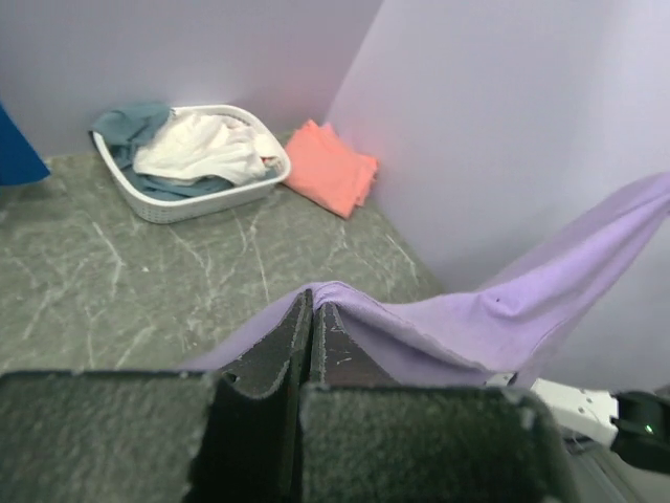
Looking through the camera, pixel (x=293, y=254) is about 86.6 cm away.
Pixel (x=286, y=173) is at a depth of 87.3 cm.
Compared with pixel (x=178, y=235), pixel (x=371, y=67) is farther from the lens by 24.4 cm.
